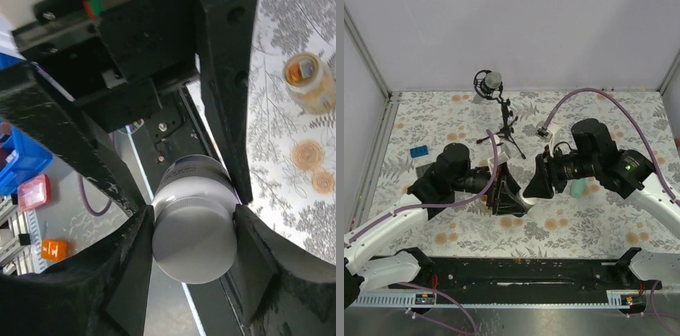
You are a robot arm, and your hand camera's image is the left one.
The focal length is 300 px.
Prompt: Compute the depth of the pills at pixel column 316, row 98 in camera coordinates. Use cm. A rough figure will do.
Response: 34 cm

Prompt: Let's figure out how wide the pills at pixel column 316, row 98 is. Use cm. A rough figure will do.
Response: 5 cm

